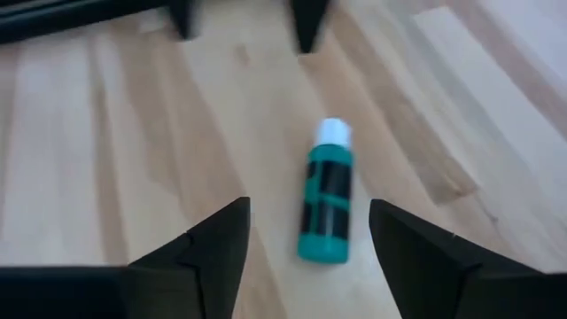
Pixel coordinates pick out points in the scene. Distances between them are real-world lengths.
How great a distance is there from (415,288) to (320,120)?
17.9 cm

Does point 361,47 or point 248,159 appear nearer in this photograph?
point 248,159

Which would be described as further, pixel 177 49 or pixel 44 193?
pixel 177 49

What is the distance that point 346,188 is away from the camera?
0.188 metres

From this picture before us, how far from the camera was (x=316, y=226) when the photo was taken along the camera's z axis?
0.577 feet

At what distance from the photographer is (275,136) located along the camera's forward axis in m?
0.235

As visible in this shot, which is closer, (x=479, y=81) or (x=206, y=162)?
(x=206, y=162)

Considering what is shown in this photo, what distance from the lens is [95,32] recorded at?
279 mm

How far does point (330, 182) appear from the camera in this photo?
0.186m

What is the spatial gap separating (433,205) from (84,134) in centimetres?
28.2

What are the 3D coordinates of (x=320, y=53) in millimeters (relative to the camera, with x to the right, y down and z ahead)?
(35, -102, 270)

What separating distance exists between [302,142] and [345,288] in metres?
0.112

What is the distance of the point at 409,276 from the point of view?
0.257 feet

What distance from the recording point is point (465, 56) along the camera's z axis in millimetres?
271

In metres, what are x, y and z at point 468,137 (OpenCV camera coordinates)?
(0.154, -0.020, 0.236)

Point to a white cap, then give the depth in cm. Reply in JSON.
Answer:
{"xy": [334, 131], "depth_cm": 20.7}

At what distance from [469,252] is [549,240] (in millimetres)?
206

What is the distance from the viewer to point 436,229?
0.078m
